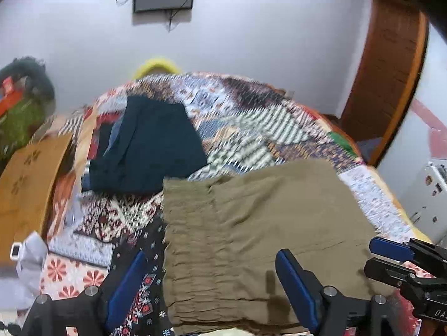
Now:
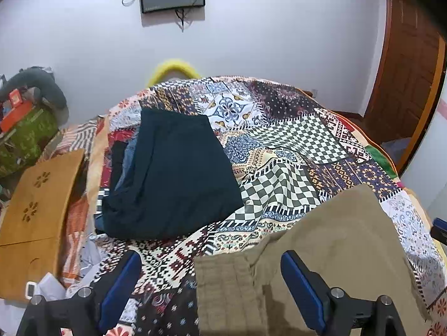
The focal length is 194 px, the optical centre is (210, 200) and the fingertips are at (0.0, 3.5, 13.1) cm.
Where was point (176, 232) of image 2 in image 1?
[151, 188]
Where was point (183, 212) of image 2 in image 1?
[158, 173]
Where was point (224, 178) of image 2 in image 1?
[194, 148]
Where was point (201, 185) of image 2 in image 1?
[174, 153]
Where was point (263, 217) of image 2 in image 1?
[222, 169]
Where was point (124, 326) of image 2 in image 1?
[100, 269]
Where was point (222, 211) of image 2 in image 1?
[191, 171]
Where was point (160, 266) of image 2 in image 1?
[136, 214]
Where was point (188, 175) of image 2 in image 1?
[164, 146]
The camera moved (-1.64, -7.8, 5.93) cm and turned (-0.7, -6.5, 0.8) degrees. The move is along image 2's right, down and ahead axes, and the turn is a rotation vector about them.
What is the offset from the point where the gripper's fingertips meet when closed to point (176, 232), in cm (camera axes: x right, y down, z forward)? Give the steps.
In image 1: (151, 188)
Lens distortion: small
With the camera's turn undone = (151, 188) rotated by (0.7, 6.5, -0.8) degrees = (174, 187)
Parallax in y = 187 - 232 = -45 px
Pixels from centre = 187 - 200 = -13 px
Depth = (focal length × move down - pixels from centre × move ahead) / parallax = (194 × (-7.8) - (-13) × 5.93) / (-45) = (-1513.2 - (-77.09)) / (-45) = -1436.11 / (-45) = 31.9 cm
Right of the camera ≈ -5.8 cm
Down from the camera ≈ 5.3 cm
Offset = (right, down, depth) - fingertips = (-5.8, 5.3, 31.9) - (0.0, 3.5, 13.1) = (-5.8, 1.8, 18.8) cm
Would the fingertips close on that exact spot? no
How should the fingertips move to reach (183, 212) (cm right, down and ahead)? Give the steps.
In image 1: (158, 173)
Lens distortion: small
With the camera's turn undone = (158, 173) rotated by (0.7, 6.5, -0.8) degrees = (181, 172)
Parallax in y = 172 - 212 = -40 px
Pixels from centre = 172 - 200 = -28 px
Depth = (focal length × move down - pixels from centre × move ahead) / parallax = (194 × (-7.8) - (-28) × 5.93) / (-40) = (-1513.2 - (-166.04)) / (-40) = -1347.16 / (-40) = 33.7 cm
Right of the camera = (x - centre x) × depth / focal length = (183 - 210) × 33.7 / 194 = -4.7 cm
Down from the camera = (y - centre y) × depth / focal length = (212 - 200) × 33.7 / 194 = 2.1 cm
Offset = (right, down, depth) - fingertips = (-4.7, 2.1, 33.7) - (0.0, 3.5, 13.1) = (-4.7, -1.4, 20.6) cm
Would the fingertips close on that exact spot? no
